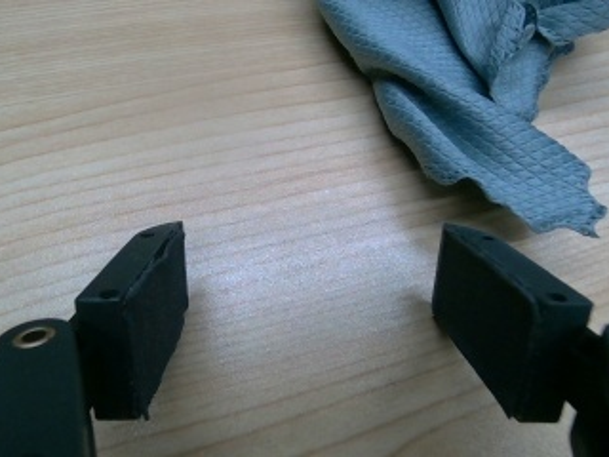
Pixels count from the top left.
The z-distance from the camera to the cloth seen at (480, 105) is 119mm.
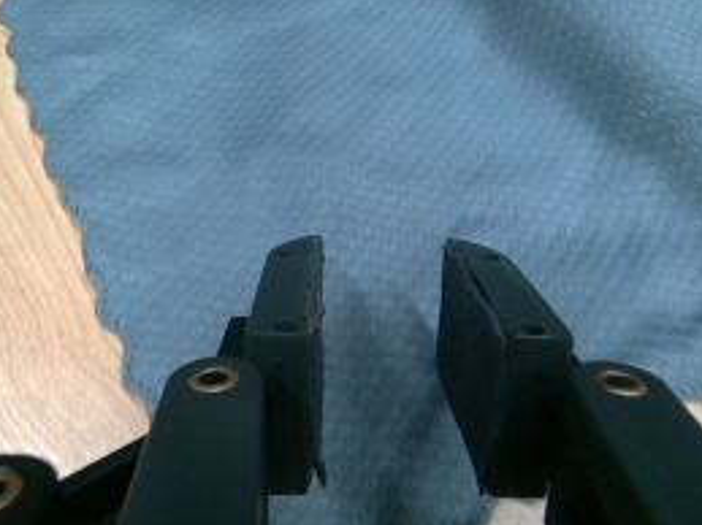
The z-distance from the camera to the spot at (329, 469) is 100mm.
